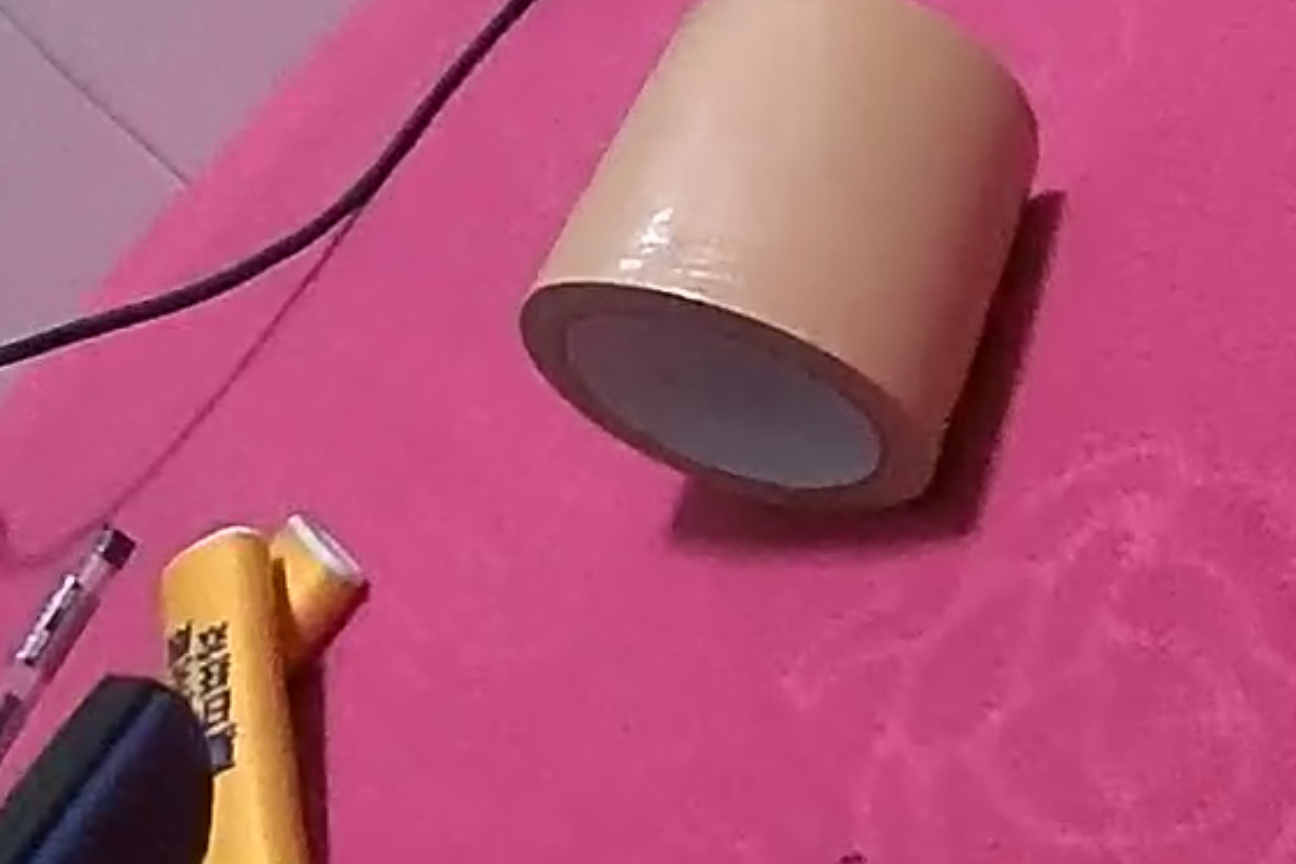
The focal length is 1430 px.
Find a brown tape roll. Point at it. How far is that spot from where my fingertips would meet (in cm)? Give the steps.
Where the fingertips would meet: at (819, 656), depth ≈ 12.9 cm
Brown tape roll: at (763, 293), depth ≈ 14.8 cm
Forward = object depth − fingertip depth = 14.8 − 12.9 = 1.9 cm
Right of the fingertips ≈ -0.6 cm
Down from the fingertips ≈ -3.3 cm
Distance = √(forward² + right² + down²) = √(1.9² + (-0.6)² + (-3.3)²) = 3.9 cm
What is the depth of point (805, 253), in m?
0.150
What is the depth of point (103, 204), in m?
0.468
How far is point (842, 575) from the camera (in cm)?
17.3
